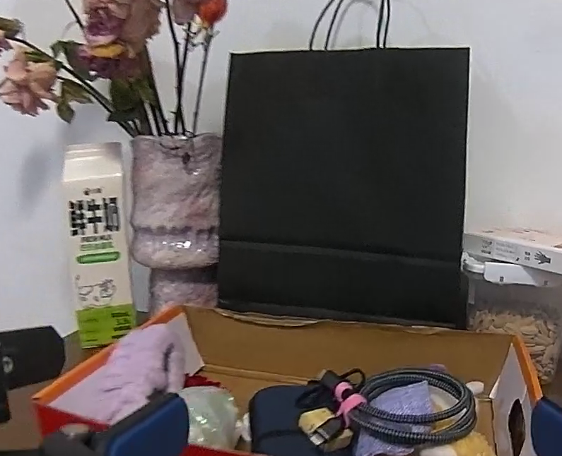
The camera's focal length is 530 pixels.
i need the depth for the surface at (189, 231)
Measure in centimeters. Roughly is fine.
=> That's 58 centimeters.
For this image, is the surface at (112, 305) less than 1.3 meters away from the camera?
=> yes
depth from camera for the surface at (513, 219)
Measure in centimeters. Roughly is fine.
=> 56 centimeters.
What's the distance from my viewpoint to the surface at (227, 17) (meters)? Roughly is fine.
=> Close to 0.65 meters.
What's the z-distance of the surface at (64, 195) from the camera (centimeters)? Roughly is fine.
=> Depth: 57 centimeters.
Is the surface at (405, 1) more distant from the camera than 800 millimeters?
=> no
